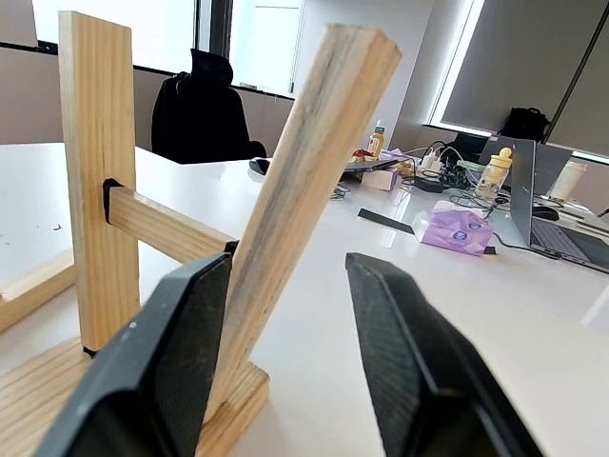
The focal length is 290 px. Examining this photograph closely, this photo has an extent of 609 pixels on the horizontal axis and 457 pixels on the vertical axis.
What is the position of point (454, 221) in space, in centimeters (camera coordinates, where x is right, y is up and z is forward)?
(31.0, 4.7, 56.8)

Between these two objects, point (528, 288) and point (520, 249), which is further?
point (520, 249)

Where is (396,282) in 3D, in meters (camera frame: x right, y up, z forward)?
(0.026, -0.010, 0.075)

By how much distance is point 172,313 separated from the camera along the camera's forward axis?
0.213 feet

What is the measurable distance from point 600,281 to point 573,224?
1.650ft

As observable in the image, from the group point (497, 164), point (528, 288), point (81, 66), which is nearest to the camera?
point (81, 66)

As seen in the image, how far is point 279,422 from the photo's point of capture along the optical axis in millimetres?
215

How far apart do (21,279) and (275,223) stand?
0.948ft

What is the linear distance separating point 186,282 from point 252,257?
0.186ft

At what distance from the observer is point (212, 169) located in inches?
30.66

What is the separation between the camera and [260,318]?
154 millimetres

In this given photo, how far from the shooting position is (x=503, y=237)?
706 mm

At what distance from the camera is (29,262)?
1.048 ft

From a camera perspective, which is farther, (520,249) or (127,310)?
(520,249)

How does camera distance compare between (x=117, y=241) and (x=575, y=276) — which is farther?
(x=575, y=276)

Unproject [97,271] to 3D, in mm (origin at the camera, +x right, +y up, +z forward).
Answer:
(-136, -18, 198)

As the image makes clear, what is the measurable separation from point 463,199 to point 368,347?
1.106 m

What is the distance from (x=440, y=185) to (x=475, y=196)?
5.24 inches

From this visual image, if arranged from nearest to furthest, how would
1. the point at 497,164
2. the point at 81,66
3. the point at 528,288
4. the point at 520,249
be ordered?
the point at 81,66 < the point at 528,288 < the point at 520,249 < the point at 497,164

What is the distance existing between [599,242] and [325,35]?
1091 mm

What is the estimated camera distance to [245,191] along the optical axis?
2.218 feet

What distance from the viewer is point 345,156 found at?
0.122m

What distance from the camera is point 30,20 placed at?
1.046 metres
